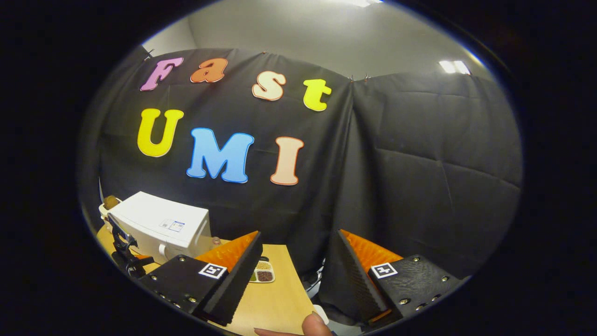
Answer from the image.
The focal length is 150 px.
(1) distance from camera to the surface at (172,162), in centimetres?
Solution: approx. 58.6 centimetres
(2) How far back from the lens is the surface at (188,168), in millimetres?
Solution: approx. 624 millimetres
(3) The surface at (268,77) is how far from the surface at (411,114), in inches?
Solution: approx. 32.1 inches
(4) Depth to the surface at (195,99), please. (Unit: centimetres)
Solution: approx. 57.3 centimetres
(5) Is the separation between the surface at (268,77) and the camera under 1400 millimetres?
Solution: yes
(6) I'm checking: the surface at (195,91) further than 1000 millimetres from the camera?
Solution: no
